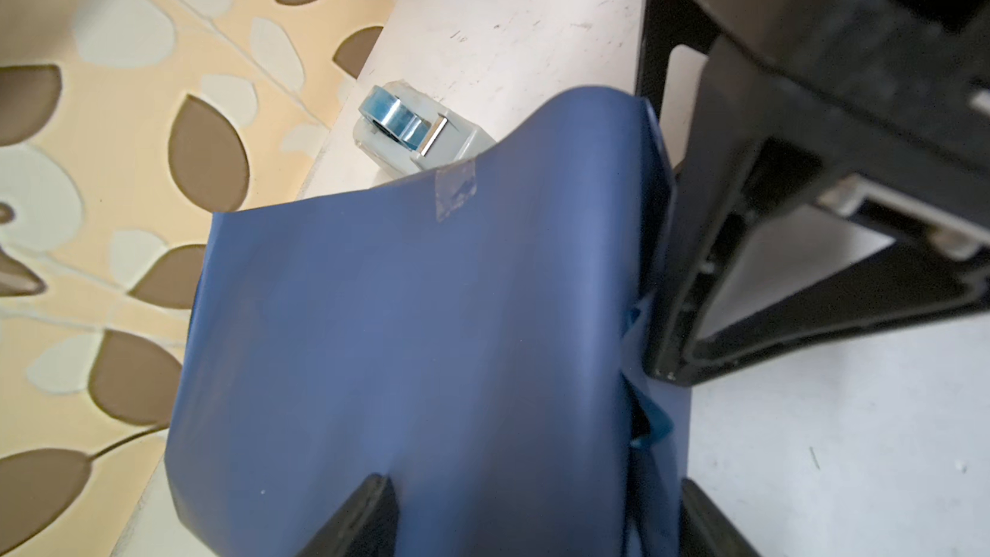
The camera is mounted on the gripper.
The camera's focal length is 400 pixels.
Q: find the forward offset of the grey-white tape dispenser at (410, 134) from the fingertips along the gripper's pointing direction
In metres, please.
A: ~0.213 m
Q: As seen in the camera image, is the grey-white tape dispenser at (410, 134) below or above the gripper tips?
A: Above
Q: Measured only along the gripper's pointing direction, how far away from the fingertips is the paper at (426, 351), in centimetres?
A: ~3.0 cm
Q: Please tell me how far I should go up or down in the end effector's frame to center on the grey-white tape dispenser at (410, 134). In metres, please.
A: Up 0.046 m
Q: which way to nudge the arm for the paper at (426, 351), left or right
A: Left
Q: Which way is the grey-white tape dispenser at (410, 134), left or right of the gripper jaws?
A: Left
